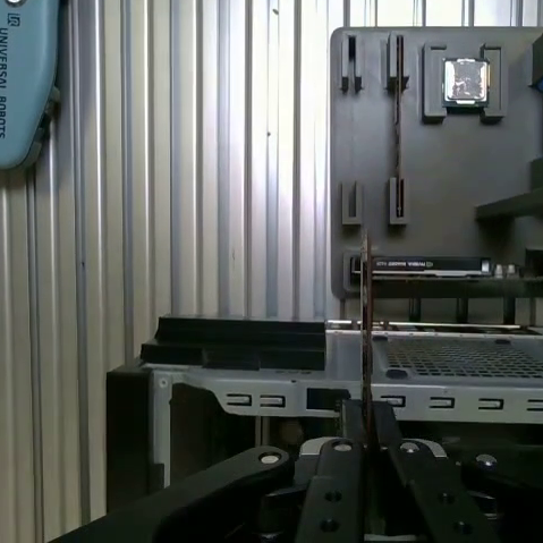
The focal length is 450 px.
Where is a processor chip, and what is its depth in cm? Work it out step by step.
Location: (465, 75)
Edges: (466, 58), (466, 105)
Size in the image = 105 − 58 = 47 px
Actual size ≈ 3.6 cm
Depth = focal length × actual size ÷ size in the image = 450 × 3.6 ÷ 47 = 34.5 cm
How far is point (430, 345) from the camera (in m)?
0.283
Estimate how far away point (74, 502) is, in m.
0.377
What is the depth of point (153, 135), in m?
0.360
